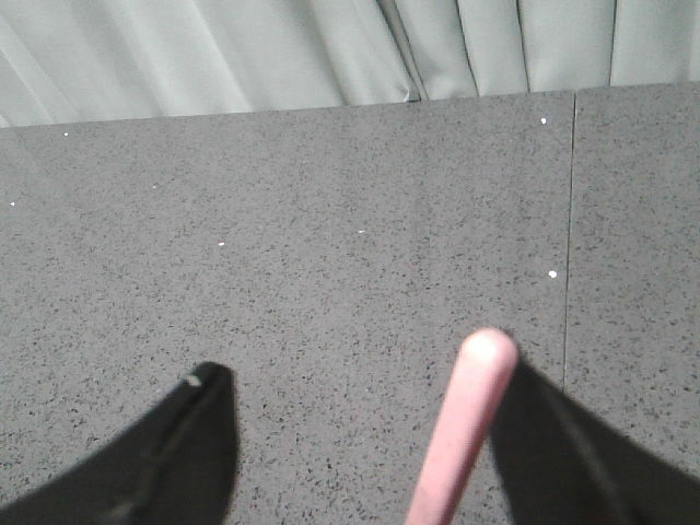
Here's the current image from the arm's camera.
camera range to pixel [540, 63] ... 50.4 centimeters
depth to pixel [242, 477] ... 30.9 centimeters
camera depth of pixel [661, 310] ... 32.1 centimeters
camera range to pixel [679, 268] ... 33.8 centimeters
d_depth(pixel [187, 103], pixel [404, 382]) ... 34.0 centimeters
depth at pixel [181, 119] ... 67.1 centimeters
